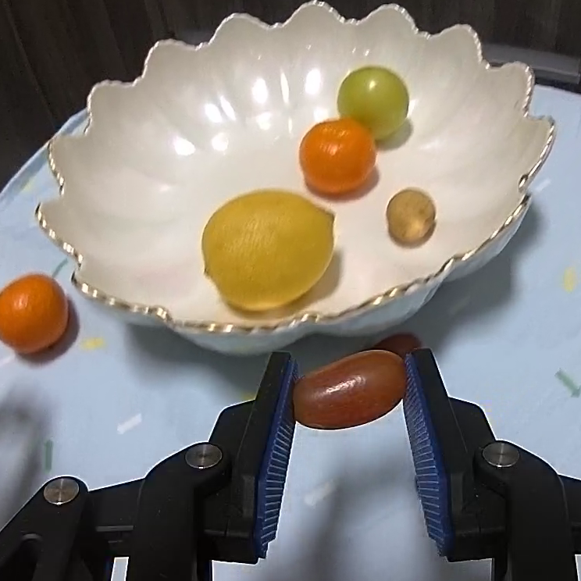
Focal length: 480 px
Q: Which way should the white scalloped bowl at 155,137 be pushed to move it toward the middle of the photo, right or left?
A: right
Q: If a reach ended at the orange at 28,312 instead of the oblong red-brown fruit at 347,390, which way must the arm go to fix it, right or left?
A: right
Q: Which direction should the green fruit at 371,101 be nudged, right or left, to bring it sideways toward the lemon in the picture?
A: left
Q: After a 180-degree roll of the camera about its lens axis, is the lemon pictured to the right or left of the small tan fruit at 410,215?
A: right
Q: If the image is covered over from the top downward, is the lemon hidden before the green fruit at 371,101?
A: no
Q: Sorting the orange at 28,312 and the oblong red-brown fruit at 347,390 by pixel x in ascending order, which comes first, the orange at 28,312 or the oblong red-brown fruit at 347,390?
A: the orange
